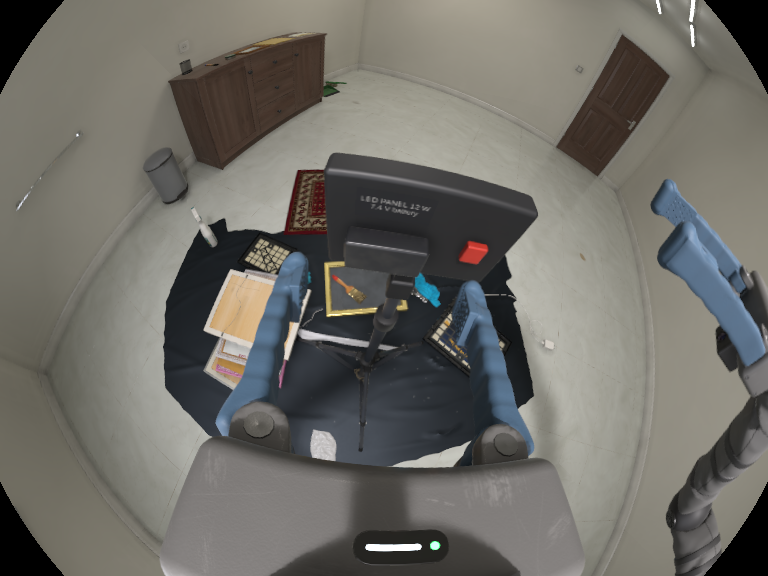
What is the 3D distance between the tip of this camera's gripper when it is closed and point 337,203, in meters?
0.075

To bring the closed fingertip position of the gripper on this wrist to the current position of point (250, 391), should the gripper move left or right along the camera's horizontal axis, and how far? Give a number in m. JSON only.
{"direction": "left", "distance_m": 0.044}

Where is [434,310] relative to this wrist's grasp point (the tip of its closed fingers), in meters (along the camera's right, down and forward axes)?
(0.261, 0.117, 1.142)

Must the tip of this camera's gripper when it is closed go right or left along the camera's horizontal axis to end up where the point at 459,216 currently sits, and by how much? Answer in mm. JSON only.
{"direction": "right", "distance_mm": 59}

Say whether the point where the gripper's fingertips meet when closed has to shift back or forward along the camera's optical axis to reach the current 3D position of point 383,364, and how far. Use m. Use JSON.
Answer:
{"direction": "forward", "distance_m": 0.983}

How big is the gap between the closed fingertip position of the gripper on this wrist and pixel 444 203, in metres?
0.076

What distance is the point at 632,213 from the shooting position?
212.1cm

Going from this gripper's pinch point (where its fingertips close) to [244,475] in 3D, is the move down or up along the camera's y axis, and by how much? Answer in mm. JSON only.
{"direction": "down", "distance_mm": 40}

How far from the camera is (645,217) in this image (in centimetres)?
185.7

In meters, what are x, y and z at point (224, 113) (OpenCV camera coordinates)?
(-1.117, -1.222, 1.282)

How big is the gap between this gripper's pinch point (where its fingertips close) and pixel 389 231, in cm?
6.0

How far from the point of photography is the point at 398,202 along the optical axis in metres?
0.184

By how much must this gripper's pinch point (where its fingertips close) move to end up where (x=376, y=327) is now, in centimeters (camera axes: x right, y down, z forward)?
(-1.3, 6.8, 26.2)

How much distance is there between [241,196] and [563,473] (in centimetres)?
266.9

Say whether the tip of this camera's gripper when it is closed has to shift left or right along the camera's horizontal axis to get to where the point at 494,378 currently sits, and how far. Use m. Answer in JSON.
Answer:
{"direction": "right", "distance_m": 0.047}

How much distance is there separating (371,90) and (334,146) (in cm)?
143.5

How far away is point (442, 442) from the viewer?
1.022 m

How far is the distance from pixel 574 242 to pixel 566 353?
1.050 m

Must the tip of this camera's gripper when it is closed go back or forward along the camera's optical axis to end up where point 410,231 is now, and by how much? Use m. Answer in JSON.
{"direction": "forward", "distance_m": 0.036}

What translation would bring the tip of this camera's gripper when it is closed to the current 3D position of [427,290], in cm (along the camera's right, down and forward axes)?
(22.9, 1.4, 117.6)
